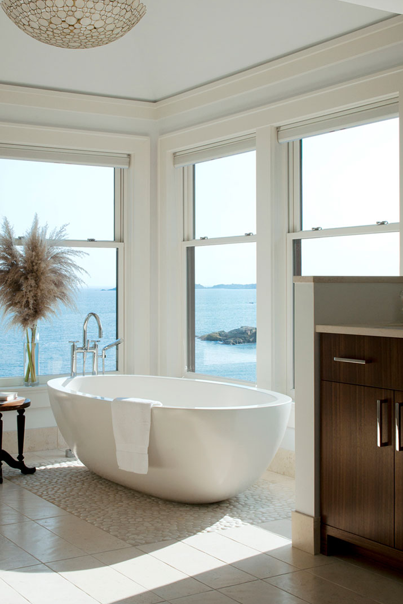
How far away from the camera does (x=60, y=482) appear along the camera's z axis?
14.4ft

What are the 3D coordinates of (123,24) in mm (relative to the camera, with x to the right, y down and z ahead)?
(-426, -1522, 3832)

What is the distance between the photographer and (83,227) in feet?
18.4

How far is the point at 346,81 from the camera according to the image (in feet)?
13.5

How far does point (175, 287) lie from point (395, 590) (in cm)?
324

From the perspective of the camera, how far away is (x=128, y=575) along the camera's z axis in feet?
9.58

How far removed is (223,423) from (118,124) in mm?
2944

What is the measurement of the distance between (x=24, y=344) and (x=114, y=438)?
5.30 ft

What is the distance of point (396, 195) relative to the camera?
3.91 m

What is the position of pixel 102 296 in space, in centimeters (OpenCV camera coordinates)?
(-80, -4, 571)

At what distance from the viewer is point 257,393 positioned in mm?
4261

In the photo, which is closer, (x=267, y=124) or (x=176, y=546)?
(x=176, y=546)

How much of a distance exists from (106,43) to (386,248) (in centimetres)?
197

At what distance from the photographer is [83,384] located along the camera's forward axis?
16.4 ft

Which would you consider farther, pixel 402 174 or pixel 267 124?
pixel 267 124

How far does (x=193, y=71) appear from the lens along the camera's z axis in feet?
17.0

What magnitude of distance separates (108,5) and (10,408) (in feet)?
8.19

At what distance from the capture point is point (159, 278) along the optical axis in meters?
5.74

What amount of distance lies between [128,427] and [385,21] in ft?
8.51

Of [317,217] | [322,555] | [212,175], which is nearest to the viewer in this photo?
[322,555]

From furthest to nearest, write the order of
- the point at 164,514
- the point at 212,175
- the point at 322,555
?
the point at 212,175, the point at 164,514, the point at 322,555

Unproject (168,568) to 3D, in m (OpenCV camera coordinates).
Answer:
(-0.14, 1.11, 3.02)

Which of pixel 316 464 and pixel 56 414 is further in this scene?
pixel 56 414
